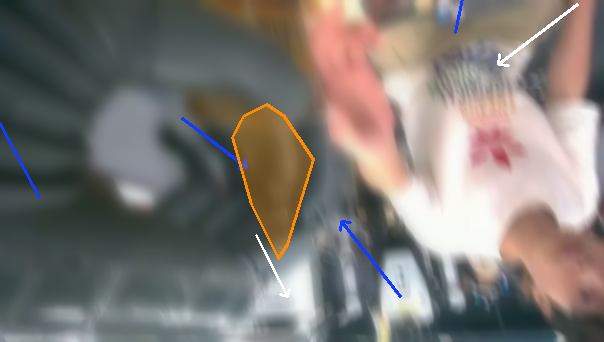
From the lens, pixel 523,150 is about 67.9 cm away.
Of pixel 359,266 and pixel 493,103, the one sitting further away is pixel 359,266.
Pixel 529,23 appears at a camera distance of 73.7 cm.
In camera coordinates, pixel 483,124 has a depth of 72.2 cm.
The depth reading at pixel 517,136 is 69.4 cm.
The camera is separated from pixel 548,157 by 66.6 cm.
